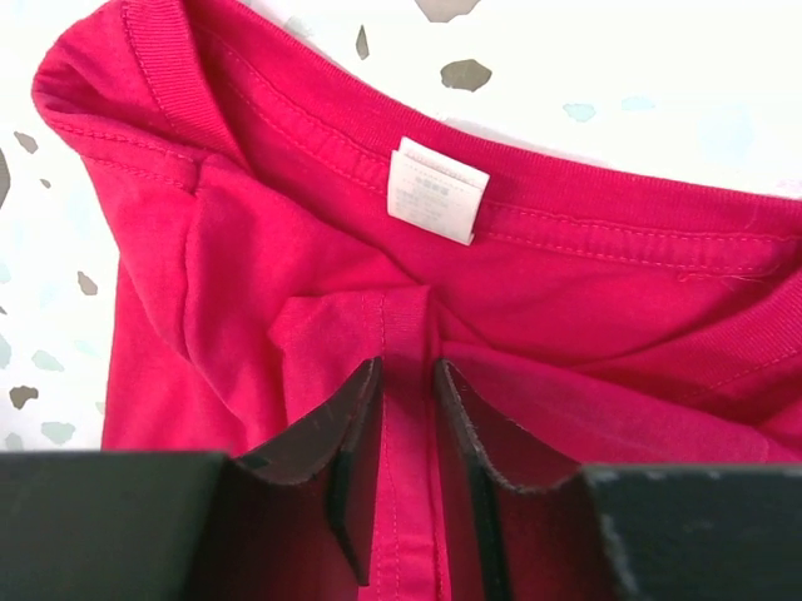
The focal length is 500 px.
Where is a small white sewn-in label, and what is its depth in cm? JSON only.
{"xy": [435, 188], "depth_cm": 13.1}
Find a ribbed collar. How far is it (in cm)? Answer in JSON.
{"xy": [602, 219], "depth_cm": 13.5}
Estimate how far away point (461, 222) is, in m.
0.137
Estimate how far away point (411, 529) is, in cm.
16.4
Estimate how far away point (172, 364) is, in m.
0.188
